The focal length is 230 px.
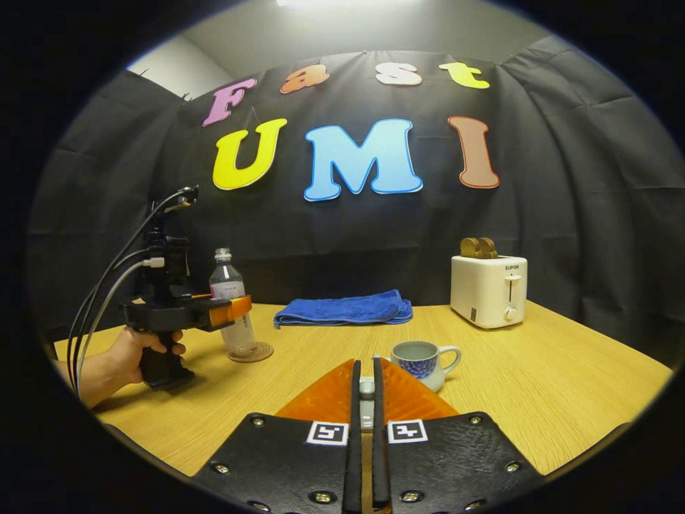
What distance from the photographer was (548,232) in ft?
1.61

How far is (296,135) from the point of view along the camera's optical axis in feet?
2.21

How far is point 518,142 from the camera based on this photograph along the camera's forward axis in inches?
20.88

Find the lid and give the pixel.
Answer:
[367, 388]

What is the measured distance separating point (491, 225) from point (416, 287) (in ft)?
1.05

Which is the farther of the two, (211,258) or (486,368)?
(211,258)

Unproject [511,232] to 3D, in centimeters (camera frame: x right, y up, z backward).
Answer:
(52.4, 9.2, -56.5)

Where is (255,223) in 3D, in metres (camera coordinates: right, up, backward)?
(-0.285, 0.125, -0.697)

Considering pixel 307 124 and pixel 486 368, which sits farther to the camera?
pixel 307 124

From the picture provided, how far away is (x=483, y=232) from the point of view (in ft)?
1.92

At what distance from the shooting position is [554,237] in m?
0.48

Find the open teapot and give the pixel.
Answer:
(422, 359)

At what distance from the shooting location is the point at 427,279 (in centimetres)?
62.4

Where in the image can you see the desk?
(548, 385)

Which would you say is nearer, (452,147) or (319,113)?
(452,147)

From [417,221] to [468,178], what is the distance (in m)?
0.24

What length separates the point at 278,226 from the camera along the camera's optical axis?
686mm

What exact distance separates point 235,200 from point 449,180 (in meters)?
0.69

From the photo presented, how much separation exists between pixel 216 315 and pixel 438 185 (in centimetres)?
64.7

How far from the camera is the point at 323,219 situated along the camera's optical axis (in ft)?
2.16
